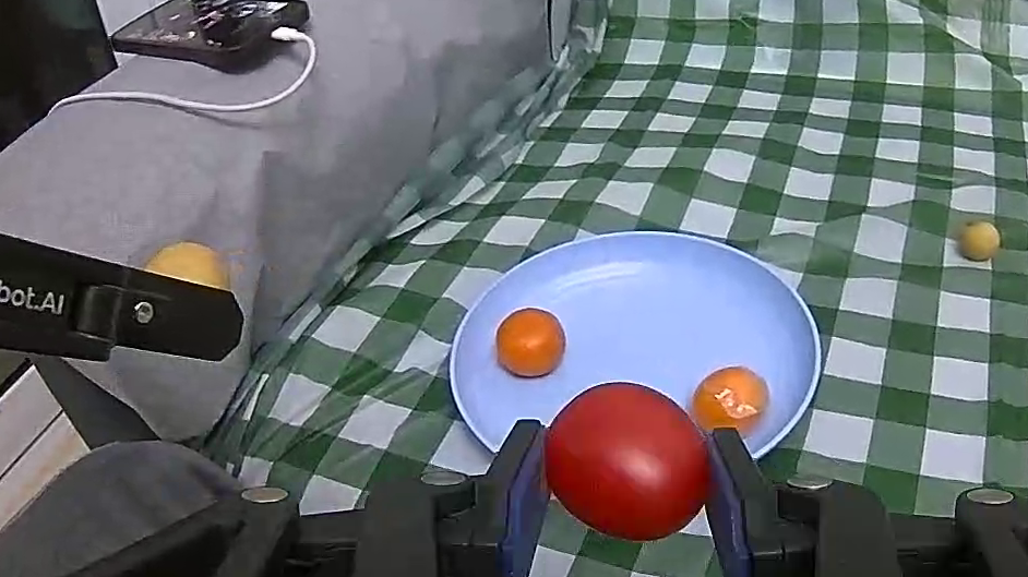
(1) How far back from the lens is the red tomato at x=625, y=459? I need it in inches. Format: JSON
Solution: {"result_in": 5.0}
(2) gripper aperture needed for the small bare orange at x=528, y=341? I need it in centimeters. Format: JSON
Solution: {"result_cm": 3.8}
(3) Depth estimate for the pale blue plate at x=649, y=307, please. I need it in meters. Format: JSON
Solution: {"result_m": 0.487}
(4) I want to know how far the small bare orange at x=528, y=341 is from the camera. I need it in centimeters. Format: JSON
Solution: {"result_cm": 43.8}
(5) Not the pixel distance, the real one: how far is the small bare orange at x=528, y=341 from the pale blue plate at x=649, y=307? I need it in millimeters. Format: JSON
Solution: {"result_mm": 84}
